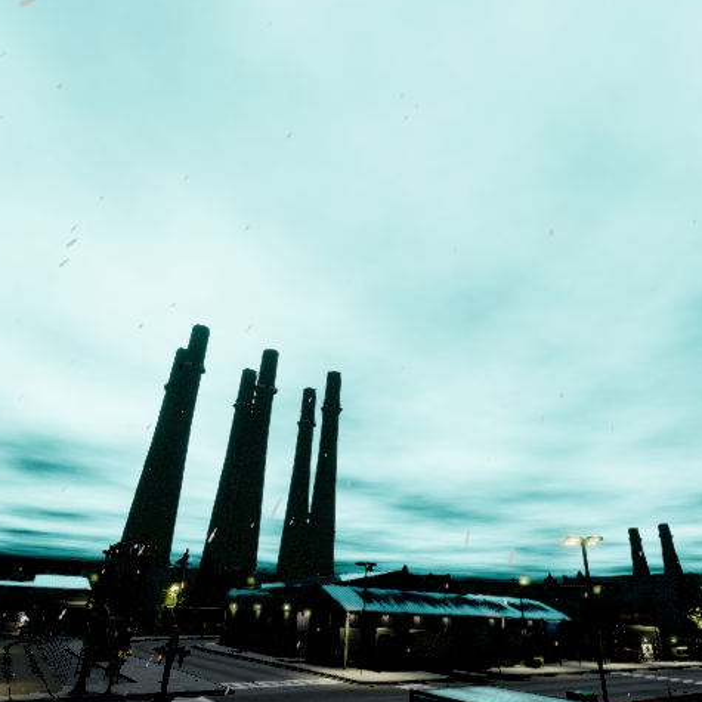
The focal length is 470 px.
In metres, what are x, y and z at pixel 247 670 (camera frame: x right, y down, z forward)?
(-10.07, 31.98, 44.94)

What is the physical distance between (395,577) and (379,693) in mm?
25058

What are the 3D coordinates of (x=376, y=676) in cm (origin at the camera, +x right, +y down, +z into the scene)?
(245, 3053, 4139)

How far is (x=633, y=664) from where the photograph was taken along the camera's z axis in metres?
61.6

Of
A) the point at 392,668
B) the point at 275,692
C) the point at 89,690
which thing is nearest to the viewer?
the point at 89,690

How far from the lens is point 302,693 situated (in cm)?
3289

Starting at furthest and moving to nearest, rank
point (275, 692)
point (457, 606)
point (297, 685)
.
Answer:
point (457, 606) → point (297, 685) → point (275, 692)

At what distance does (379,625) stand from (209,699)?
97.3 ft

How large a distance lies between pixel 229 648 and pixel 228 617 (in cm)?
590

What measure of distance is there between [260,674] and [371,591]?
16640 mm

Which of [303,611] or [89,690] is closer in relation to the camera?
[89,690]

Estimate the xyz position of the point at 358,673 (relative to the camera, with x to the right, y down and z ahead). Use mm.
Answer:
(838, 31336, 42992)

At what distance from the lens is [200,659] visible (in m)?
52.7

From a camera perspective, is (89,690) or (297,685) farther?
(297,685)

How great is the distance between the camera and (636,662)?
2505 inches

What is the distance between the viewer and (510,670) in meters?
49.5

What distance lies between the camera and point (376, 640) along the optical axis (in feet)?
176

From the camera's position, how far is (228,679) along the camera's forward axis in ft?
127

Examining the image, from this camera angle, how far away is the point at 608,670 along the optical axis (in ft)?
174

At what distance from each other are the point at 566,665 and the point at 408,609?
80.9 feet

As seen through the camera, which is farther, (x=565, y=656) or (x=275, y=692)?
(x=565, y=656)

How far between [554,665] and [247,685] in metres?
43.9

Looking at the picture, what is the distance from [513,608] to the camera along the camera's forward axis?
2784 inches
